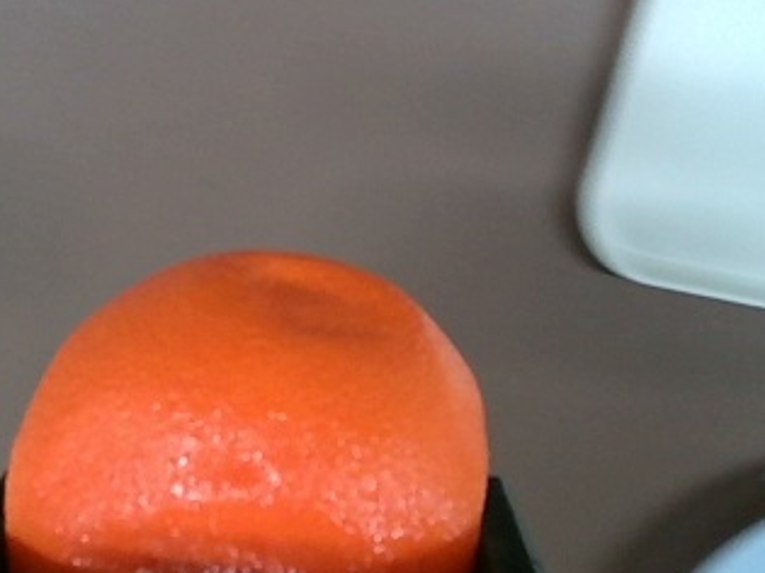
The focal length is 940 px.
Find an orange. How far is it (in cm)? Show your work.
Location: (248, 464)
Opposite edges: (11, 465), (474, 540)
Apparent size = √((474 − 11)² + (540 − 465)²) = 469 px
Actual size ≈ 6.6 cm
Distance from the camera = focal length × actual size ÷ apparent size = 940 × 6.6 ÷ 469 = 13.2 cm
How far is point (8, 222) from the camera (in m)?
0.379
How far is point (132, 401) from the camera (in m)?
0.125
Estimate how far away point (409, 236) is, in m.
0.388
